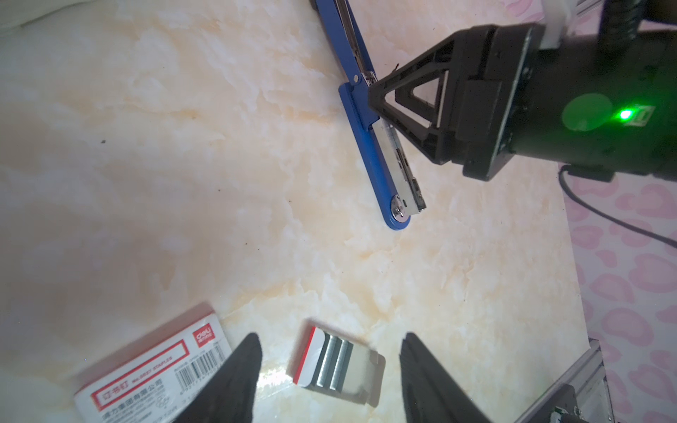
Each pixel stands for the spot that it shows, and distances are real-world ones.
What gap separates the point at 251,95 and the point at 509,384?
46.7 centimetres

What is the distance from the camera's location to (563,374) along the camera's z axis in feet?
1.403

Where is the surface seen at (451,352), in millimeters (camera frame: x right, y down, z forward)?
(144, 156, 279)

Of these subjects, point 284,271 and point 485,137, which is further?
point 284,271

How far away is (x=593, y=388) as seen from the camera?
0.482 meters

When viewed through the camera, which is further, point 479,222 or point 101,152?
point 479,222

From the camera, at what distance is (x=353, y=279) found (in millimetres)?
221

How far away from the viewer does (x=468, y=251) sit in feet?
1.060

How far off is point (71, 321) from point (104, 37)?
0.521 ft

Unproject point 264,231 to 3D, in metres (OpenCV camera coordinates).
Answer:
(-0.051, 0.015, 0.184)

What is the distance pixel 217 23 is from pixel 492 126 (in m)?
0.208

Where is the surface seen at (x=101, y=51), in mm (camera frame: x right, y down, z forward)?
(-142, -93, 147)

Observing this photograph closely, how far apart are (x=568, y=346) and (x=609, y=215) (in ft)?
0.981

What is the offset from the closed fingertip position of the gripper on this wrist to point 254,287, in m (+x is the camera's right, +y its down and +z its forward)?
(-0.055, 0.002, 0.081)

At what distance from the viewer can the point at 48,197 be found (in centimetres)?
12.7

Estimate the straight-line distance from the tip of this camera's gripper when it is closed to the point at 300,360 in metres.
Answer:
0.110

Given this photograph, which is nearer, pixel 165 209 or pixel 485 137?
pixel 485 137

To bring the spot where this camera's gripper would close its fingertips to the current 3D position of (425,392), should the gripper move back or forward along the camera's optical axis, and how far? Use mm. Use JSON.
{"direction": "back", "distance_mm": 23}

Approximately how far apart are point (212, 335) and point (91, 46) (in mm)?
182

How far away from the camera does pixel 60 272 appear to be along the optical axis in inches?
4.96

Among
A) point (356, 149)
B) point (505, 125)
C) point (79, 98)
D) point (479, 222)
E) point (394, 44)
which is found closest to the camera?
point (505, 125)

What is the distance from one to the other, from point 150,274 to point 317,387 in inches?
5.52

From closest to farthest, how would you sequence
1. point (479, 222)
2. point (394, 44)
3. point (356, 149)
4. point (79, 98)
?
point (79, 98)
point (356, 149)
point (394, 44)
point (479, 222)

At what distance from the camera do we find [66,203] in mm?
131

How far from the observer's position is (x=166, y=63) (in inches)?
6.51

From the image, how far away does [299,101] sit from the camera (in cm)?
21.6

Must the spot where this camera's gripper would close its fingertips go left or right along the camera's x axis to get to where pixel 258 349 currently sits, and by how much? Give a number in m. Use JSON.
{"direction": "left", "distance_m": 0.027}
